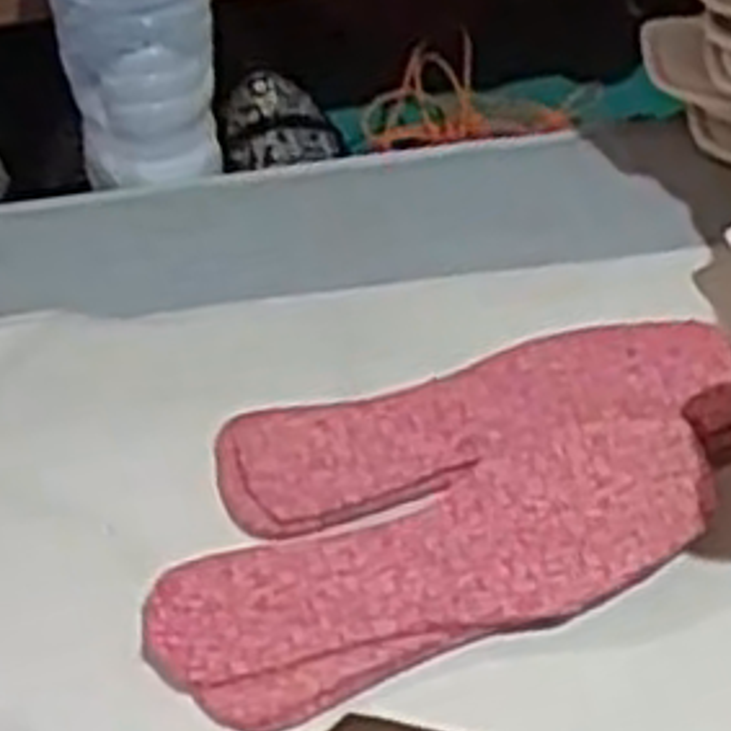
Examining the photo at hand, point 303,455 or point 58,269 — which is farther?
point 58,269

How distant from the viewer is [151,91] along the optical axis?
95.9 cm

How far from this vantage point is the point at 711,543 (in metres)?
0.736

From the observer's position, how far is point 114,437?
0.792 metres

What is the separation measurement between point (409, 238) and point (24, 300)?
0.196 metres

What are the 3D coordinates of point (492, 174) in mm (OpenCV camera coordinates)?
(70, -105, 943)

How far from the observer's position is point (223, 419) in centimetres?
79.7

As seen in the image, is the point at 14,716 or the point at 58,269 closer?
the point at 14,716

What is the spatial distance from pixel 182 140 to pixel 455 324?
220mm

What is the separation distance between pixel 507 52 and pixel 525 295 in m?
0.363

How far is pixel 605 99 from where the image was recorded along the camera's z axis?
1219 mm

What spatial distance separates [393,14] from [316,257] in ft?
0.966

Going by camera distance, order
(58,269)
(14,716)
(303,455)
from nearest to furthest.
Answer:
(14,716), (303,455), (58,269)

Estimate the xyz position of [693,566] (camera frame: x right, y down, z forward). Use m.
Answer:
(0.142, 0.087, 0.727)

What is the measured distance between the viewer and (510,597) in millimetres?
696

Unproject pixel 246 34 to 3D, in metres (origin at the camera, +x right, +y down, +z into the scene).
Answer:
(-0.076, -0.215, 1.128)

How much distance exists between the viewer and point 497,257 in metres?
0.891

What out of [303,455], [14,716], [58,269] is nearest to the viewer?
[14,716]

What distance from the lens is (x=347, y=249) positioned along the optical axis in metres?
0.885

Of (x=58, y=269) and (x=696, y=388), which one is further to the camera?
(x=58, y=269)

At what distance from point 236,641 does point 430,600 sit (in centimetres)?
7.9

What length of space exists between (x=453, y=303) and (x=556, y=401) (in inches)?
4.41

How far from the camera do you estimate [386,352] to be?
0.835m
